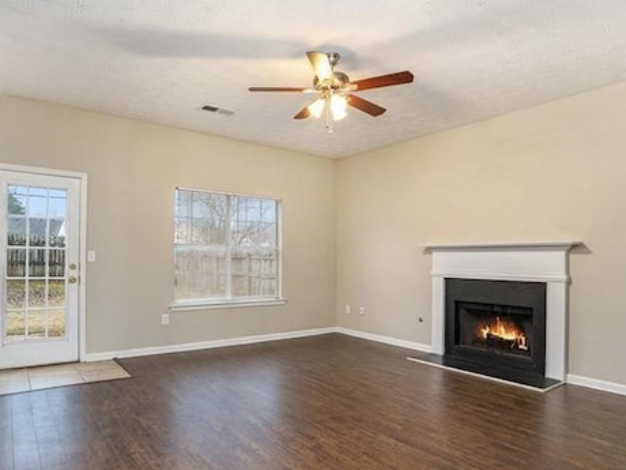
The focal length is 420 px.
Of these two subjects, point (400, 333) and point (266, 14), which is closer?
point (266, 14)

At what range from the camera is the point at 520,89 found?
13.6ft

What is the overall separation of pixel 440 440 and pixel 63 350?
157 inches

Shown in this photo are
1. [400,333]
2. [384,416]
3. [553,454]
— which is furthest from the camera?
[400,333]

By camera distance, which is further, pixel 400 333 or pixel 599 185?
pixel 400 333

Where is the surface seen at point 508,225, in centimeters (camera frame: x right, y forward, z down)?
(216, 476, -10)

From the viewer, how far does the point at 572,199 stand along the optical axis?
14.0 ft

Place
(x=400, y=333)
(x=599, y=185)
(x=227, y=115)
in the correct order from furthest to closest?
1. (x=400, y=333)
2. (x=227, y=115)
3. (x=599, y=185)

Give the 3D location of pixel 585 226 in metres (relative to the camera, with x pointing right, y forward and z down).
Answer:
(2.62, 4.15, -0.07)

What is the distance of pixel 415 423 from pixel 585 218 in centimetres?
266

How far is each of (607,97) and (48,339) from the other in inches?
239

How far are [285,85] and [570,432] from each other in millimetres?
3635

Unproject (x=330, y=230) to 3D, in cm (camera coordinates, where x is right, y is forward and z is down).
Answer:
(27, 689, -6)

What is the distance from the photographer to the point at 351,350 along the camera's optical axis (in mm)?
5469

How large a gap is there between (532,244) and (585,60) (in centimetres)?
171

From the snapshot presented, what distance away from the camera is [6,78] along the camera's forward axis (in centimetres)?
394

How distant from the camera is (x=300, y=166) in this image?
21.5 feet

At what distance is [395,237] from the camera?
5.96 metres

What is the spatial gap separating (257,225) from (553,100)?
3.88 metres

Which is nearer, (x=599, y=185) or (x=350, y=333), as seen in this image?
(x=599, y=185)

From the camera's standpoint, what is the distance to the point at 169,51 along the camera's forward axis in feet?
11.1

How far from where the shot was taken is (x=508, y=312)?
15.4 ft

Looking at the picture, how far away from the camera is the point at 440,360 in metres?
4.90
